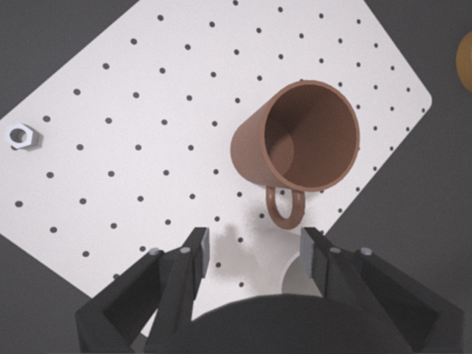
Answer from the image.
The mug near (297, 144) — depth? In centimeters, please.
25.2
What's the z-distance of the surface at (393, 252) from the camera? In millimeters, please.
300
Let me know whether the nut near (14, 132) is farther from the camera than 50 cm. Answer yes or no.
No
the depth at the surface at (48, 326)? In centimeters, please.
21.6
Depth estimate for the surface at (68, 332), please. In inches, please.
8.6
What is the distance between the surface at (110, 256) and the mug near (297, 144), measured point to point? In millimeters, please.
224
